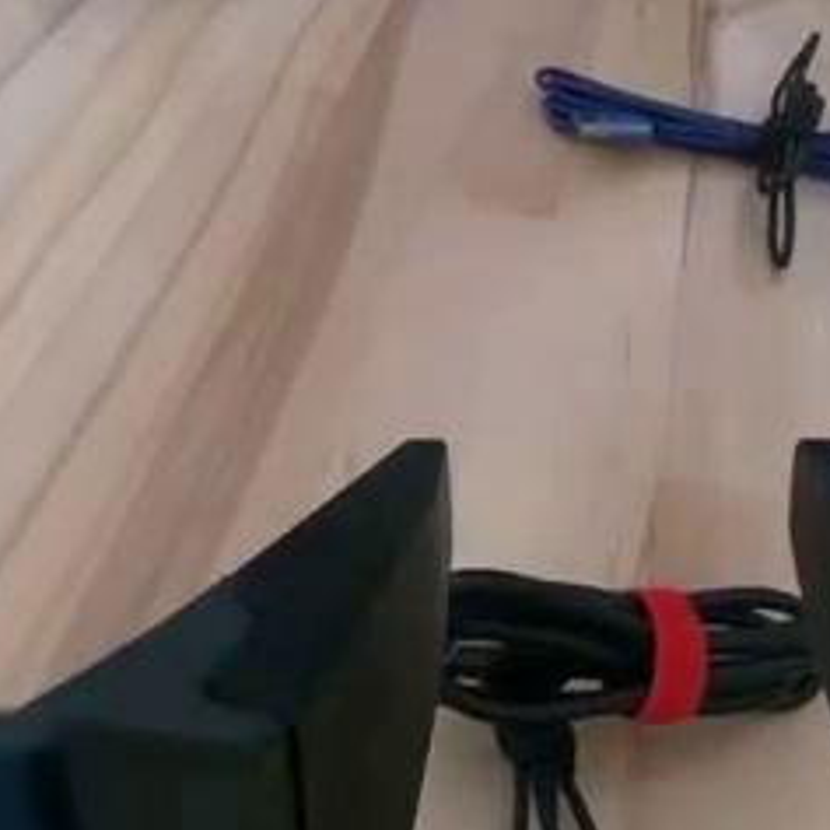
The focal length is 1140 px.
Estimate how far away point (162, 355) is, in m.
0.337
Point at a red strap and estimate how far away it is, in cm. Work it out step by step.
Location: (677, 628)
Edge pixels: (671, 589), (675, 722)
Size in the image = sqrt((675 - 671)**2 + (722 - 589)**2) = 133 px
Actual size ~ 3.0 cm
Depth = focal length * actual size / size in the image = 1140 * 3.0 / 133 = 25.7 cm
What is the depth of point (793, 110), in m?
0.461
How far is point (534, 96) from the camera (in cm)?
46.5
